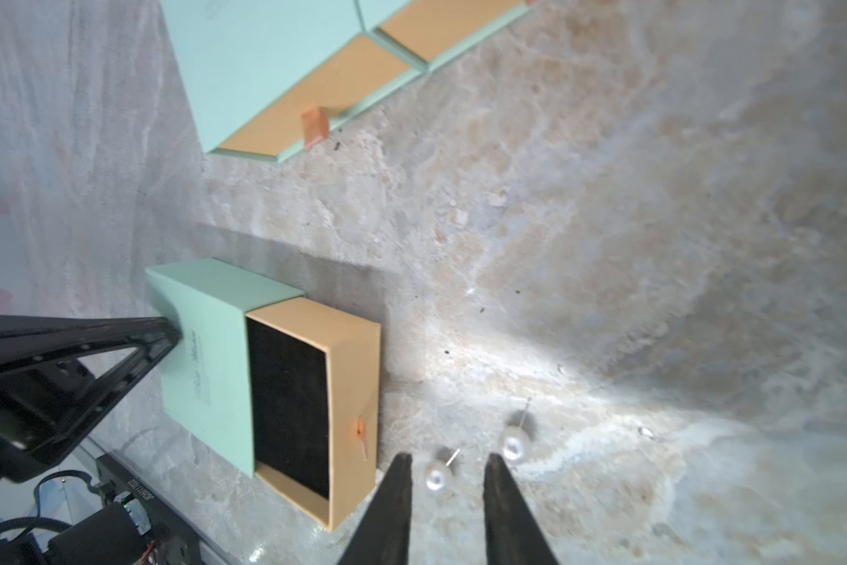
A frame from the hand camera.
Input: What's the depth of the box at [270, 373] in this frame?
Output: ~6.6 inches
Input: need to line the fingers up with the box at [270, 373], which way, left or right?
Output: Left
